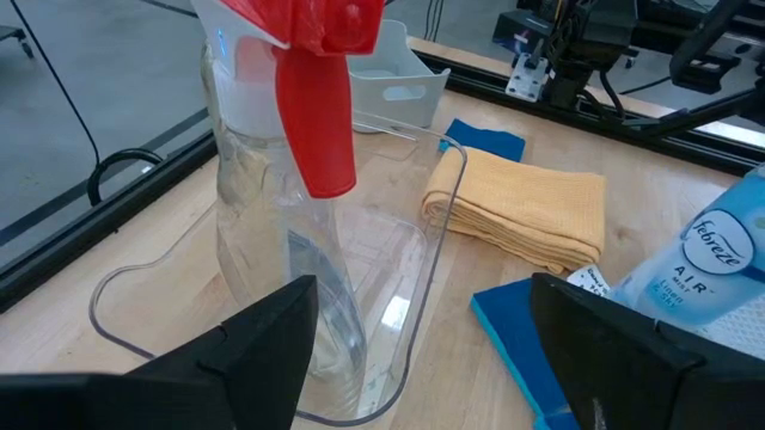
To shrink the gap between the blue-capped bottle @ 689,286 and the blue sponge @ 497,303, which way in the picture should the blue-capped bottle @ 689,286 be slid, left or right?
Left
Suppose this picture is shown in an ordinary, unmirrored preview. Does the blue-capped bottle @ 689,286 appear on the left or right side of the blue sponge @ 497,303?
Right
